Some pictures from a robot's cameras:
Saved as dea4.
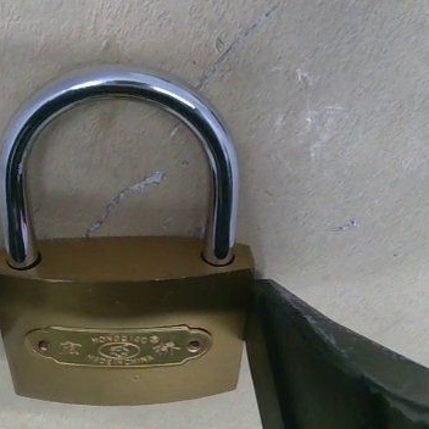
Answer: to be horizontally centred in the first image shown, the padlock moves right.
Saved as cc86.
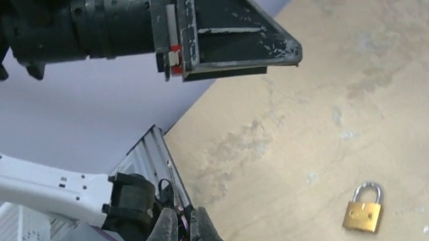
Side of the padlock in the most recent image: right.
